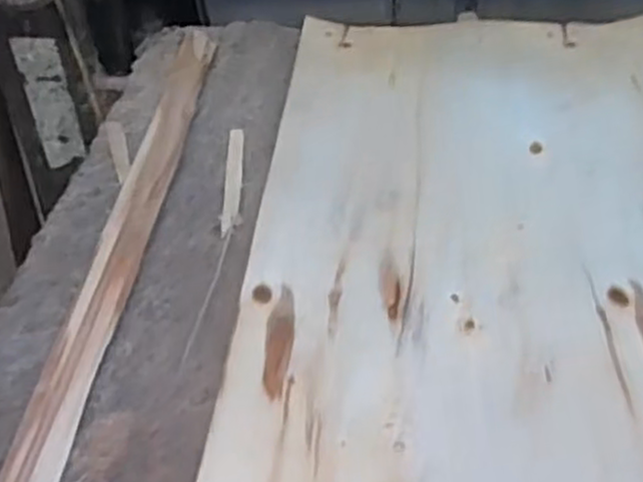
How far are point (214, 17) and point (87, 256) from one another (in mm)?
737

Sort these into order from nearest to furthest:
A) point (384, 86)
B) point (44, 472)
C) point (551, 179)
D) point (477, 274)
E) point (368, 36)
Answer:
1. point (44, 472)
2. point (477, 274)
3. point (551, 179)
4. point (384, 86)
5. point (368, 36)

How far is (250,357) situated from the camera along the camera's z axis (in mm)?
784

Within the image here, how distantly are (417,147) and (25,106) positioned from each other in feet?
2.31

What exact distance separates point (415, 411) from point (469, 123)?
46.5cm

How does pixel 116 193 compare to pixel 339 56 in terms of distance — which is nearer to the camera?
pixel 116 193

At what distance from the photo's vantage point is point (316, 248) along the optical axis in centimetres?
89.3

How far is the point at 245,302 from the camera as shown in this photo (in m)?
0.83

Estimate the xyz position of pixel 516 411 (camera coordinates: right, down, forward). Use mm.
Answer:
(184, 160, 706)

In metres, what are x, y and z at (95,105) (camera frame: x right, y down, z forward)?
(-0.370, -0.225, 1.259)

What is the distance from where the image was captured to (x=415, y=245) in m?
0.88

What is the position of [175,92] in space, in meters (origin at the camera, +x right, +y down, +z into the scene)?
(-0.223, -0.230, 1.165)

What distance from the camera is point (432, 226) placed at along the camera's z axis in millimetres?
897

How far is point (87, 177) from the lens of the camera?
3.410 feet

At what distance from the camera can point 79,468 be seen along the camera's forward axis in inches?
28.38

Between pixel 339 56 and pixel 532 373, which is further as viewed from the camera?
pixel 339 56

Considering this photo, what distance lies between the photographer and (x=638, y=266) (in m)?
0.83

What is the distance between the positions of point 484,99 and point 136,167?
0.50 m

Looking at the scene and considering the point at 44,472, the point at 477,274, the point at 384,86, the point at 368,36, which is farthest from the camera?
the point at 368,36

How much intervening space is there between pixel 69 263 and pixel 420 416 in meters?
0.46

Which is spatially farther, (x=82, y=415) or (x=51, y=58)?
(x=51, y=58)

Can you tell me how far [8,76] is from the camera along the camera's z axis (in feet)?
4.15

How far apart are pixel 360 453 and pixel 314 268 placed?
244 millimetres
